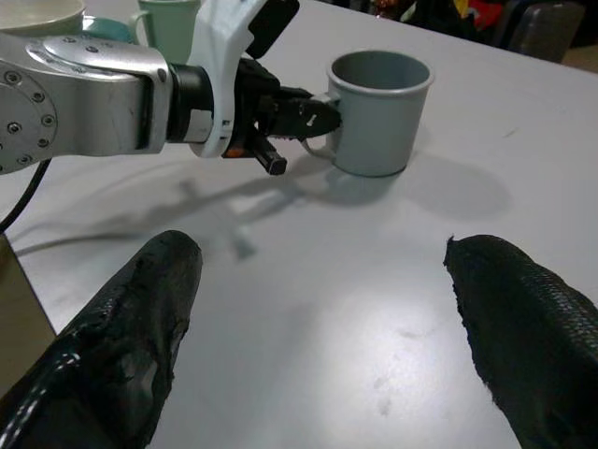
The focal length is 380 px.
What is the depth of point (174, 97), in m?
0.221
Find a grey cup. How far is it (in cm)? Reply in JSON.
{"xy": [378, 125], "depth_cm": 30.4}
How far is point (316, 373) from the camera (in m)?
0.218
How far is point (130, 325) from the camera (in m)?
0.065
